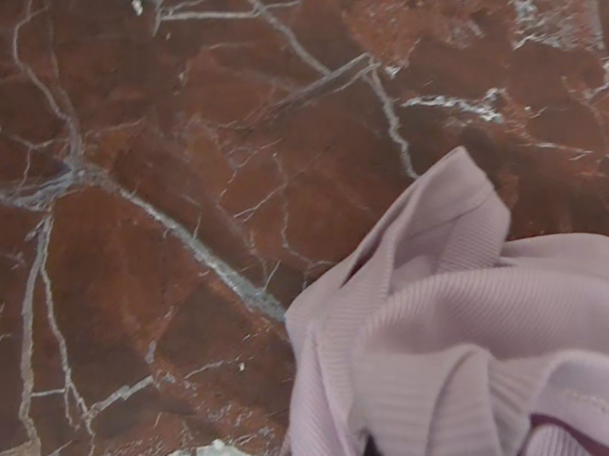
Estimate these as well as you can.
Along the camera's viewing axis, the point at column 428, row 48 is 25.5 centimetres out.
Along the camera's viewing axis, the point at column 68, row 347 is 25.0 centimetres out.
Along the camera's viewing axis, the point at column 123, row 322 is 24.9 centimetres out.
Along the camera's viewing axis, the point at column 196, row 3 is 27.3 centimetres out.
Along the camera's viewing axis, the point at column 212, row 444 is 23.6 centimetres out.
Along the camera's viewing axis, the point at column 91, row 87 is 27.1 centimetres out.
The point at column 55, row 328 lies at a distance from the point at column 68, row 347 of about 1.0 centimetres.
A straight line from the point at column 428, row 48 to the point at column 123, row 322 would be 19.4 centimetres long.
